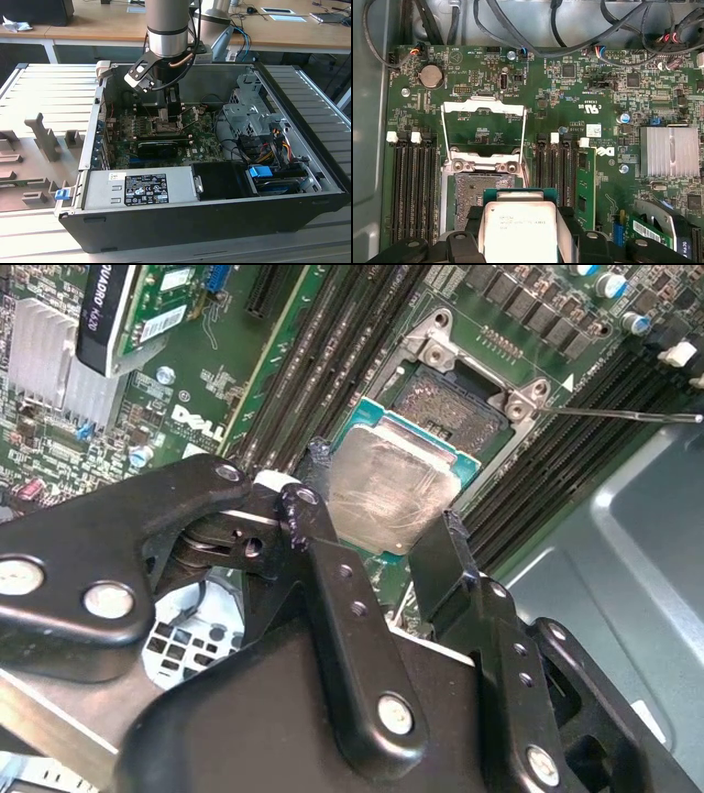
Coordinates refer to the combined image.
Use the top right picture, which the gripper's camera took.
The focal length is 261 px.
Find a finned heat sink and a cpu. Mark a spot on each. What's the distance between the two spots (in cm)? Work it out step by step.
Finned heat sink: at (669, 150), depth ≈ 21.5 cm
Cpu: at (517, 233), depth ≈ 15.4 cm
Gap across the image ≈ 13.6 cm
Depth gap = 21.5 - 15.4 = 6.1 cm
Total distance = √(gap across the image² + depth gap²) = √(13.6² + 6.1²) = 14.9 cm
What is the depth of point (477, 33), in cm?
25.3
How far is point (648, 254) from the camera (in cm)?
9.7
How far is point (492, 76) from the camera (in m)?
0.234
